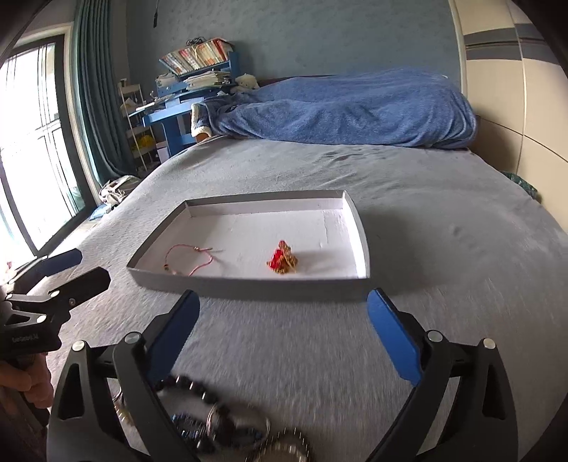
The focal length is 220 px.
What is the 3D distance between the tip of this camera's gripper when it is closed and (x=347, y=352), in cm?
9.5

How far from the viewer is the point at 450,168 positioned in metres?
0.512

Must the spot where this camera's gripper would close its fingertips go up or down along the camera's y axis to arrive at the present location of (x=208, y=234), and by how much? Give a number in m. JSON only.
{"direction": "up", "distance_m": 0.034}

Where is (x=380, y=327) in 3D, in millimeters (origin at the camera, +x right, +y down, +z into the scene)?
(50, 47, 95)

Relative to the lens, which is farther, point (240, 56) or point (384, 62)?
point (240, 56)

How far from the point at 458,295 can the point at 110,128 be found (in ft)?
7.749

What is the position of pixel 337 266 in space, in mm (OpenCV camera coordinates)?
(67, 39, 253)

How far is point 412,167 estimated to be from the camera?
1.724 feet

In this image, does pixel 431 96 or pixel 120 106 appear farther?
pixel 120 106

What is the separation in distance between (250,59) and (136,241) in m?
1.733

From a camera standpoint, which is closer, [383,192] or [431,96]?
[383,192]

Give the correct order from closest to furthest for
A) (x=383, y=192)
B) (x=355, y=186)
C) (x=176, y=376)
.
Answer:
(x=176, y=376)
(x=383, y=192)
(x=355, y=186)

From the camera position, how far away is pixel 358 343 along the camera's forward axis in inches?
6.67

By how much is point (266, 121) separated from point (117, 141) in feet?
5.224

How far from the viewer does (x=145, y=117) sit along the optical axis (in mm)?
1322

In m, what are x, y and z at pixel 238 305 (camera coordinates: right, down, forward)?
(-0.045, 0.076, 0.221)

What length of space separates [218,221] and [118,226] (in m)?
0.259

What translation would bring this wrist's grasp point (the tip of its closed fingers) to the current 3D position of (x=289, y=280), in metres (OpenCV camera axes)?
(0.007, 0.006, 0.066)

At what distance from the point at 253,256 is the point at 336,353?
163 millimetres

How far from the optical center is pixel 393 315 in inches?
3.30

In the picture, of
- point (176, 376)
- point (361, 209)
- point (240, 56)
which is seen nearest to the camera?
point (176, 376)

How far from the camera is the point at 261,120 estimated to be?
928mm

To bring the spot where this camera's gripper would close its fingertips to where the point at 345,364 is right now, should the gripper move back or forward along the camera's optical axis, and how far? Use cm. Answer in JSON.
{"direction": "forward", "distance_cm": 2.6}

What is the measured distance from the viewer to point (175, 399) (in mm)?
133

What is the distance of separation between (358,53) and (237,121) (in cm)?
116.5

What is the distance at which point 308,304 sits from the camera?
8.43 inches

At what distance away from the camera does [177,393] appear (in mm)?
138
